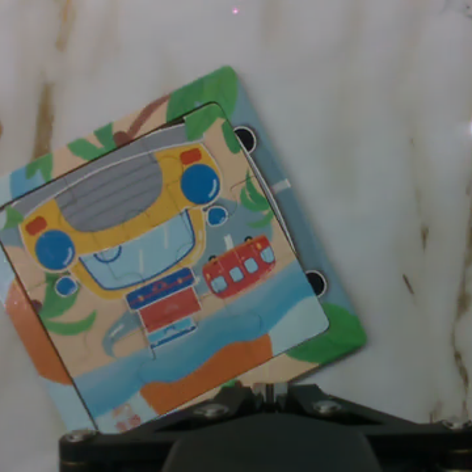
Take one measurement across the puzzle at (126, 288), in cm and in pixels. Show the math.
Real size ~ 14.5 cm
Edge pixels: (22, 341), (298, 203)
Size in the image = sqrt((298 - 22)**2 + (341 - 203)**2) = 309 px
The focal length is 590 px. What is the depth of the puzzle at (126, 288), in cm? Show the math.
Depth = focal length * real size / size in the image = 590 * 14.5 / 309 = 27.7 cm
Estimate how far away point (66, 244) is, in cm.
27.8
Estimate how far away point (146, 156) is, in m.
0.277
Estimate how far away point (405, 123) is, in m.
0.279
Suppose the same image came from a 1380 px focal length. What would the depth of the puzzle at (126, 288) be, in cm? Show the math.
Depth = focal length * real size / size in the image = 1380 * 14.5 / 309 = 64.8 cm
